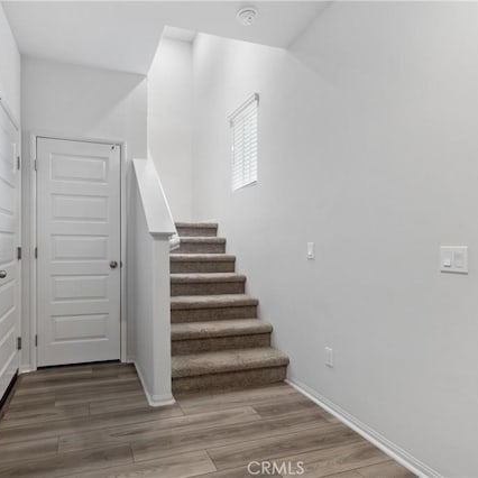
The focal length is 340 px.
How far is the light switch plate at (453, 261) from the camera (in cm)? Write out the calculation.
Edges: (439, 259), (468, 259)
True size ≈ 12.5 cm
Size in pixels = 468 - 439 = 29 px
Depth = focal length * true size / size in pixels = 340 * 12.5 / 29 = 146.6 cm
